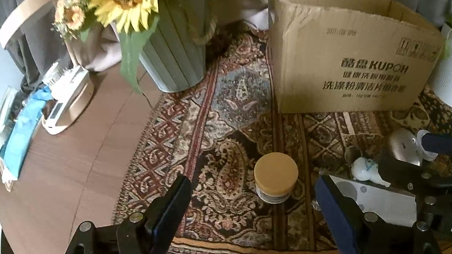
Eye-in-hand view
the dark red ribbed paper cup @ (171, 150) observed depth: can't see any dark red ribbed paper cup
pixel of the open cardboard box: (347, 50)
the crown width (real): not in this picture
